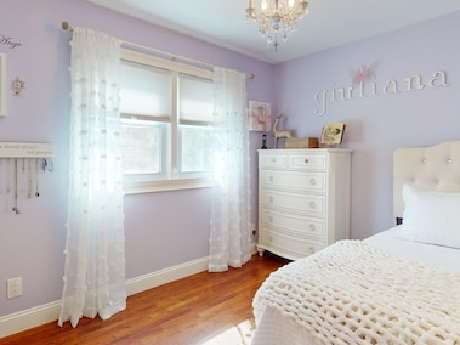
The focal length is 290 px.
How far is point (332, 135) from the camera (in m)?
3.001
